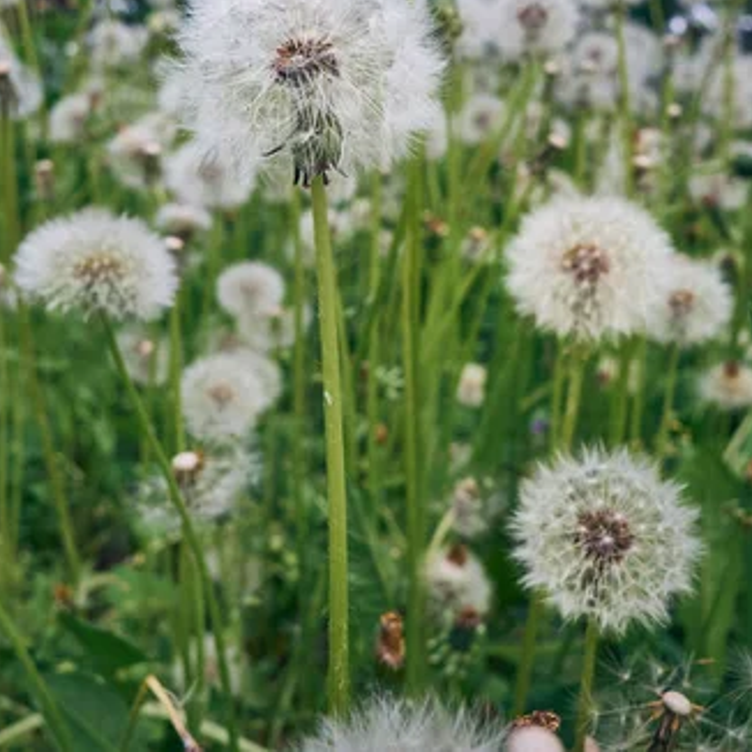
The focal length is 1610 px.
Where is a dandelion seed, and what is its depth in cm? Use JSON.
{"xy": [307, 63], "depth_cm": 29.3}
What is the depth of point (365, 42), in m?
0.298
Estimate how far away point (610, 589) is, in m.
0.314
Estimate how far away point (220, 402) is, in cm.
46.9
